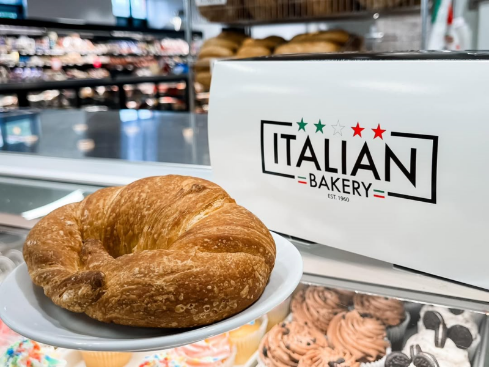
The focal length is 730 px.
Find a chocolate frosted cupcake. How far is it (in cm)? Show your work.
Location: (316, 307)
Endpoints: (291, 309), (345, 304)
Apparent size = √((345 - 291)² + (309 - 304)²) = 54 px
Physical size ≈ 6.0 cm
Distance = focal length · physical size / apparent size = 730 · 6.0 / 54 = 81.1 cm
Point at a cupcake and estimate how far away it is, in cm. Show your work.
Location: (453, 326)
Endpoints: (421, 308), (480, 341)
Apparent size = √((480 - 421)² + (341 - 308)²) = 68 px
Physical size ≈ 7.0 cm
Distance = focal length · physical size / apparent size = 730 · 7.0 / 68 = 75.1 cm
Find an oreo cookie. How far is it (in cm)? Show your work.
Location: (437, 326)
Endpoints: (429, 311), (444, 346)
Apparent size = √((444 - 429)² + (346 - 311)²) = 38 px
Physical size ≈ 4.0 cm
Distance = focal length · physical size / apparent size = 730 · 4.0 / 38 = 76.8 cm
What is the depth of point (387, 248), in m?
0.825
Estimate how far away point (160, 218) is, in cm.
72.3
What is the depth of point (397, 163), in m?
0.785
